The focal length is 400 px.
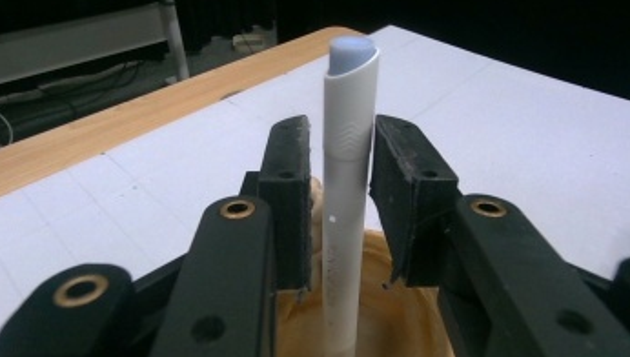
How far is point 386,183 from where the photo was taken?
0.097 m

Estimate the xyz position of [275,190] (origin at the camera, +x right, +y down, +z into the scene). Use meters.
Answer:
(-0.008, 0.002, 0.082)

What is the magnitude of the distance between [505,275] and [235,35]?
233.0cm

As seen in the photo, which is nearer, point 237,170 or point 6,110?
point 237,170

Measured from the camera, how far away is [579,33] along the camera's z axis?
61.1 cm

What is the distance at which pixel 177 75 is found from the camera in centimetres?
172.5

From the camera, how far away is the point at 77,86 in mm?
1783

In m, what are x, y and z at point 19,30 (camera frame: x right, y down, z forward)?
(-0.973, -0.488, 1.301)

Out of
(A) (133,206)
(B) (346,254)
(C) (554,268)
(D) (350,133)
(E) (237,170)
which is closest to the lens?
(C) (554,268)

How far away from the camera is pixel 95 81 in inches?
72.06

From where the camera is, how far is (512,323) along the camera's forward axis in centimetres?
5.5

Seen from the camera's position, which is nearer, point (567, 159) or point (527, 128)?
point (567, 159)

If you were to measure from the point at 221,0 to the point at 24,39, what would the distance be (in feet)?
3.191

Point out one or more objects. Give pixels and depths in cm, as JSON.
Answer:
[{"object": "white pen", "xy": [348, 195], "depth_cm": 11.0}, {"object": "small tan cup", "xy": [408, 341], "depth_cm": 16.5}]

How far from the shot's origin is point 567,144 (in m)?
0.337

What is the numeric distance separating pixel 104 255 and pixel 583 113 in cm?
42.9

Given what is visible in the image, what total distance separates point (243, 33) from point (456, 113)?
206.2 cm

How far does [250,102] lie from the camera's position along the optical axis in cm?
37.8
